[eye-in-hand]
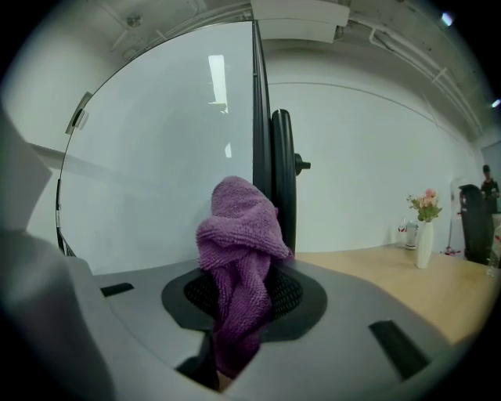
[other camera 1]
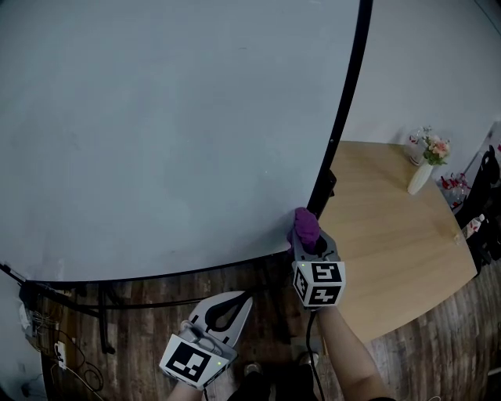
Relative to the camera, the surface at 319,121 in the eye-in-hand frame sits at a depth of 676 mm.
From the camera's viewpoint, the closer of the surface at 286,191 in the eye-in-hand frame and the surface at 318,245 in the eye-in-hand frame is the surface at 286,191 in the eye-in-hand frame.
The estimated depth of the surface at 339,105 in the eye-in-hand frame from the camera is 657 mm.
